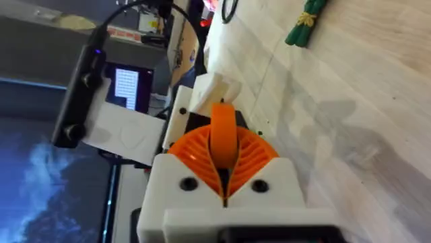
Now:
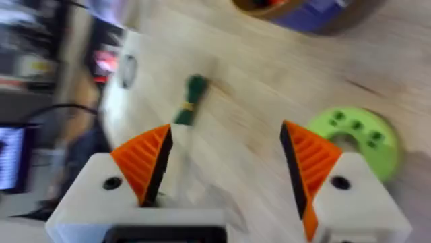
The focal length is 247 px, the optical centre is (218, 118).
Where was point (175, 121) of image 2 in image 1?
[288, 41]
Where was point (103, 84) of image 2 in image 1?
[208, 28]
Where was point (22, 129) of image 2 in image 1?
[139, 73]
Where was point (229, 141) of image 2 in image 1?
[368, 59]
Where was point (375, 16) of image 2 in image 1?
out of view
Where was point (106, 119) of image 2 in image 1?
[206, 58]
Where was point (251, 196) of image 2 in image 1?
[399, 136]
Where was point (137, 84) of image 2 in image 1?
[238, 14]
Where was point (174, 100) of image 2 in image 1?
[284, 21]
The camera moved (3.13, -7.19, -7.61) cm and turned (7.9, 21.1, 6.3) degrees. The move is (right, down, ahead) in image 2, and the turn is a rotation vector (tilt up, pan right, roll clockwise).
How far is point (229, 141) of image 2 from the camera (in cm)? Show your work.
Match in image 1: (368, 59)
Lens distortion: small
Without the rotation = (368, 59) rotated by (-7.9, -21.1, -6.3) degrees = (256, 90)
Parallax in y = 90 - 141 = -51 px
Pixels from centre = 90 - 118 = -28 px
Depth = (focal length * move down - pixels from centre * move ahead) / parallax = (247 * (-7.19) - (-28) * (-7.61)) / (-51) = (-1775.93 - 213.08) / (-51) = -1989.01 / (-51) = 39.0 cm
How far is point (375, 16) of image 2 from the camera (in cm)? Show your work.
Match in image 1: out of view, so can't triangulate
Depth by eye ~ 25.0 cm
